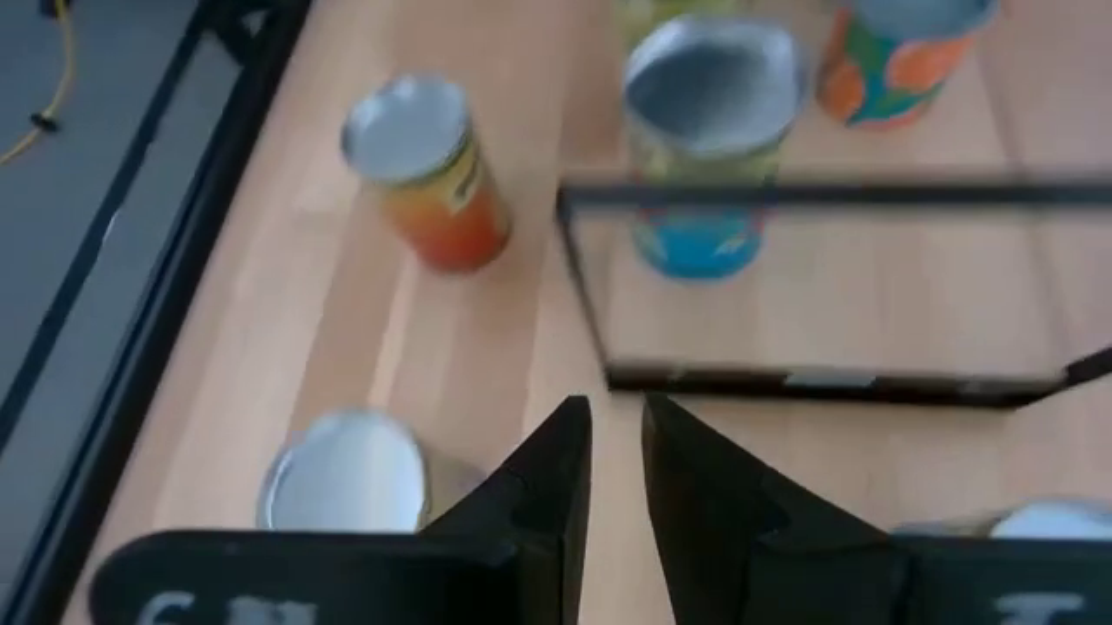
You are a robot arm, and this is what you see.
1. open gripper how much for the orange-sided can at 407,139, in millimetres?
about 57 mm
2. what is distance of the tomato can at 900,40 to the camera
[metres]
about 0.254 m
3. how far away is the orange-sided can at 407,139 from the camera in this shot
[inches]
about 11.0 in
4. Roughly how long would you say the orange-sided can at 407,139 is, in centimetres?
about 11.2 cm
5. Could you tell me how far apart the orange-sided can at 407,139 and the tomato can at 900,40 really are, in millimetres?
about 236 mm
